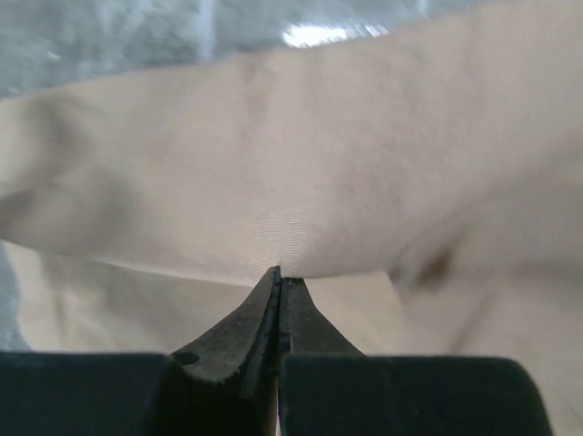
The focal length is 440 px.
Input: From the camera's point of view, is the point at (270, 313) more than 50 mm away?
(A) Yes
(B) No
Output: (A)
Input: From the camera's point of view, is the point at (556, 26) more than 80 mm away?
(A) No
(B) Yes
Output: (B)
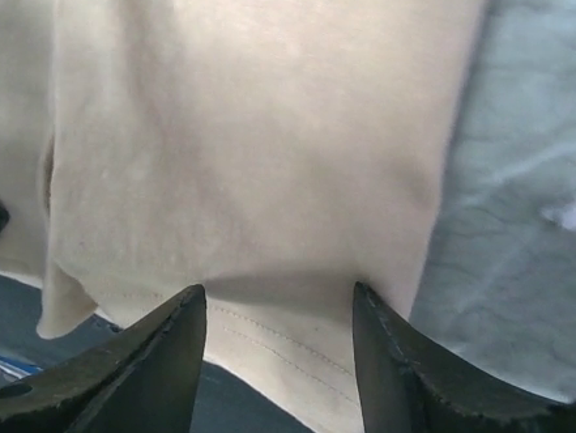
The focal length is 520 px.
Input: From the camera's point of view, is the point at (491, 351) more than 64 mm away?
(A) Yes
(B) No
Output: (A)
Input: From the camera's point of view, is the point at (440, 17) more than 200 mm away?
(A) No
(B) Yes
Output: (A)
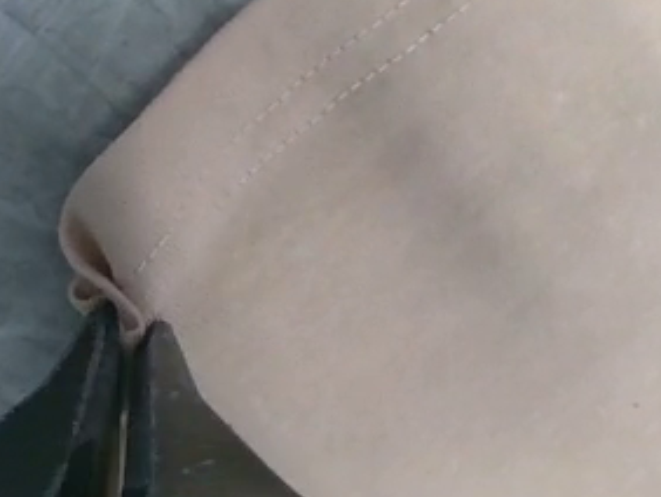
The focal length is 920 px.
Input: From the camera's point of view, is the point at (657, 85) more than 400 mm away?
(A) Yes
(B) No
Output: (B)
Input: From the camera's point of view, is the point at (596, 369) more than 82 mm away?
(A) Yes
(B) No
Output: (A)
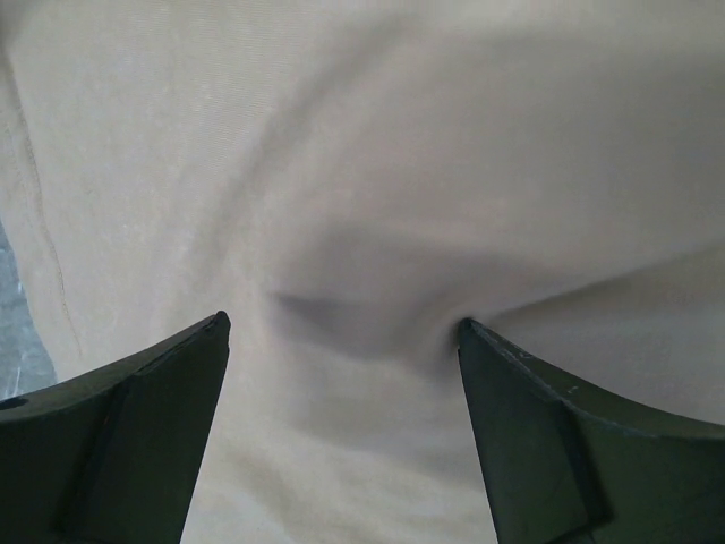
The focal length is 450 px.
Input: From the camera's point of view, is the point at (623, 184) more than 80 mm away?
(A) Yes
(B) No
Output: (A)
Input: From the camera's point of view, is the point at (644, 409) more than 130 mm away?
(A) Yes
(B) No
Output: (B)
